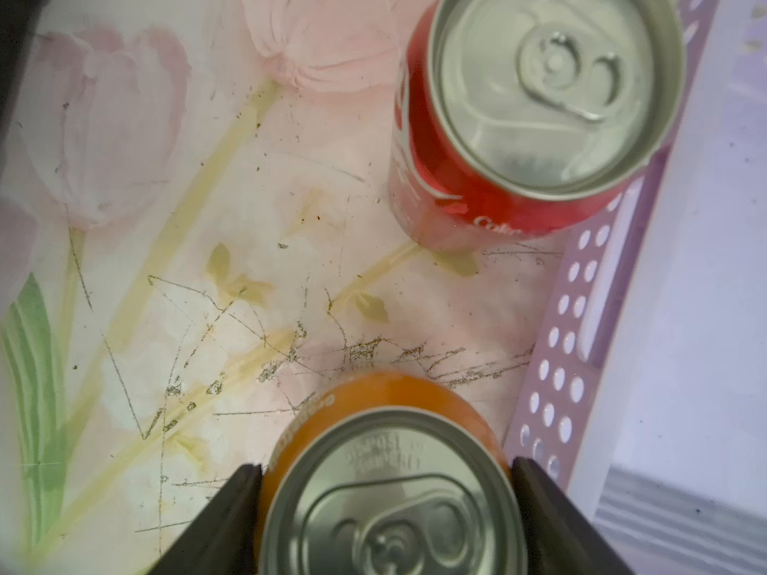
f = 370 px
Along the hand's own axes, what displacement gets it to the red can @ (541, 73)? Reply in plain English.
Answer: It's 33 mm right, 89 mm up and 25 mm forward.
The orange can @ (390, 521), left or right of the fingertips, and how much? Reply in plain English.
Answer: My estimate is 1 mm right.
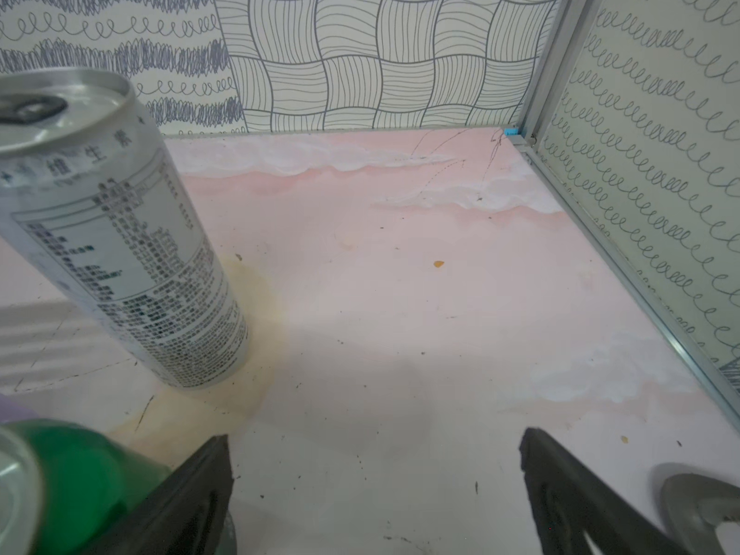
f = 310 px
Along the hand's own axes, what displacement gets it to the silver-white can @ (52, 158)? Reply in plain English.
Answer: It's 89 mm left, 75 mm up and 26 mm forward.
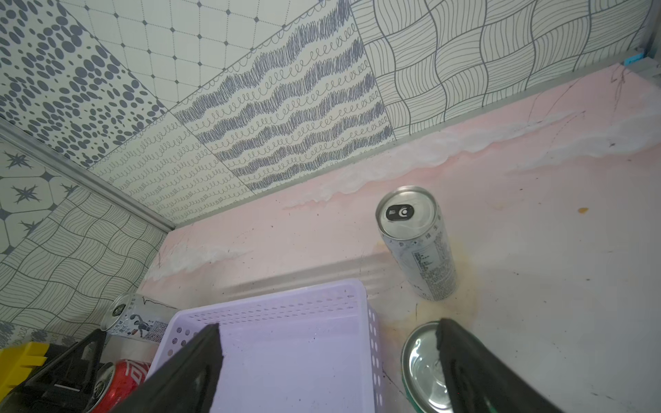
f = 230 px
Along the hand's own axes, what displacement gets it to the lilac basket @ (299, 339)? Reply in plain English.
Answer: It's 43 mm left, 233 mm down and 158 mm forward.
